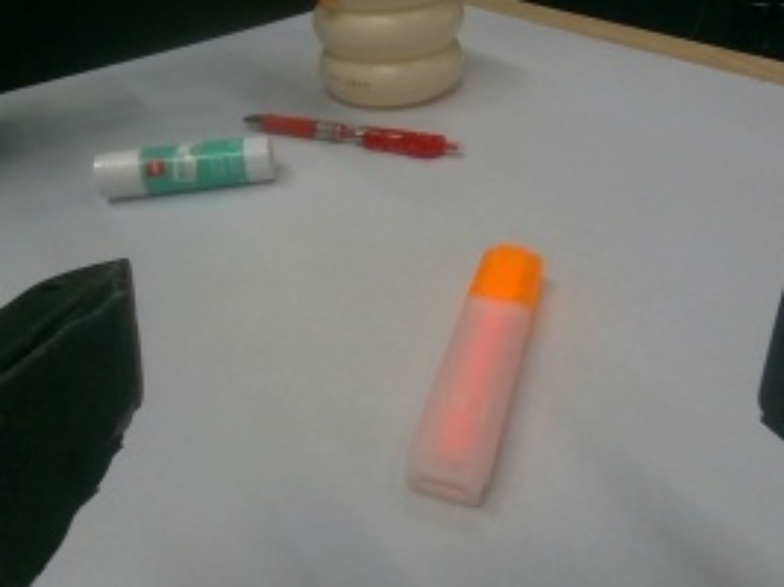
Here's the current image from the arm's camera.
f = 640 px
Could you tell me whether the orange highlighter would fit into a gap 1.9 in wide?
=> Yes
